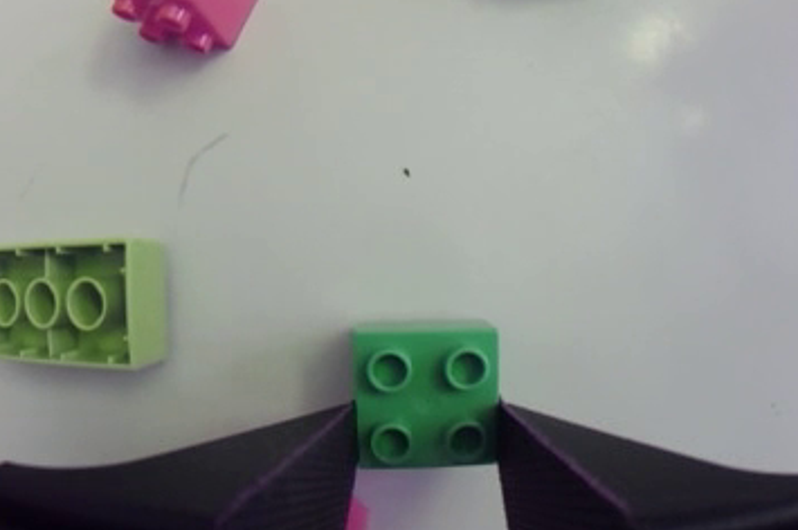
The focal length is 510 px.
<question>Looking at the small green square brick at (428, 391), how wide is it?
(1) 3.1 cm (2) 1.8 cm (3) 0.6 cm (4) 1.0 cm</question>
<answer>1</answer>
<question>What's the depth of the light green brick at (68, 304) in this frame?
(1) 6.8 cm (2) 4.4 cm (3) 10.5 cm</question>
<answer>3</answer>
